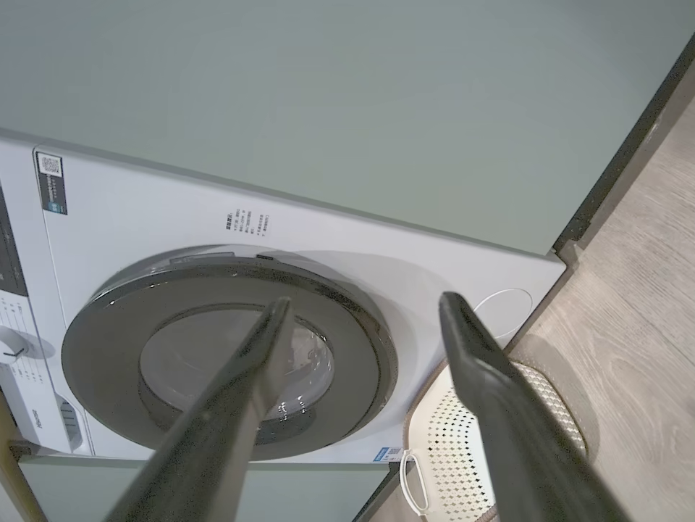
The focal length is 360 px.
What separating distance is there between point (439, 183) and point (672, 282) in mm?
319

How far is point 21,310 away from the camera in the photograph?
17.77 inches

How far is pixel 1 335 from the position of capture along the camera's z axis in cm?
45.9

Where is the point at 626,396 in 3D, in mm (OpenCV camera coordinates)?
(367, 179, 434)

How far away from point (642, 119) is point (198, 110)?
52.2cm

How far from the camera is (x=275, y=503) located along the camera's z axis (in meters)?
0.85

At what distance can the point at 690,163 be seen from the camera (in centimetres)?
41.1

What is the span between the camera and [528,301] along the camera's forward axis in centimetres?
55.8

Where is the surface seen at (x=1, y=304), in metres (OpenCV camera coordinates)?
(-0.432, 0.054, 0.444)

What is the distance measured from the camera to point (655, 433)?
0.39m

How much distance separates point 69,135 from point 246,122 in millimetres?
166

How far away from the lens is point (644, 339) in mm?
427

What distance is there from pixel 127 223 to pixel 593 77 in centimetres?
54.7

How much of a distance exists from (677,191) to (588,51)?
226 millimetres

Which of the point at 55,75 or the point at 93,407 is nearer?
the point at 55,75

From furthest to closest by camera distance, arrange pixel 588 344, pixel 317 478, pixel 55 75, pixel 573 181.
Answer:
pixel 317 478 → pixel 588 344 → pixel 573 181 → pixel 55 75

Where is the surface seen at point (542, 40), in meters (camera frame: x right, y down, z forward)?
(0.202, -0.229, 0.346)

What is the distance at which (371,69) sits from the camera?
34.3cm

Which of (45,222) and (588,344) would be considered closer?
(45,222)

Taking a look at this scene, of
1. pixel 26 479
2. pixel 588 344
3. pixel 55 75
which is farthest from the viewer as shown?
pixel 26 479

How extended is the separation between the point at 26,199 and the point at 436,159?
0.44 metres

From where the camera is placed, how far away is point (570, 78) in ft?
1.22

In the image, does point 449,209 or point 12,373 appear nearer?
point 449,209
